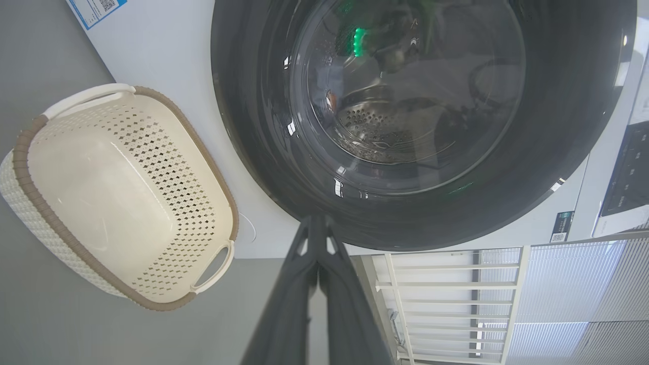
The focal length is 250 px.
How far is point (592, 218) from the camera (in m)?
0.33
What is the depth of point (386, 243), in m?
0.39
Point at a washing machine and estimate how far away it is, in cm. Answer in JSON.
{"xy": [433, 119], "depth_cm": 33.5}
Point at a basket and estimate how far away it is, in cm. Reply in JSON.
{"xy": [113, 188], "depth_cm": 39.5}
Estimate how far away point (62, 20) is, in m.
0.34
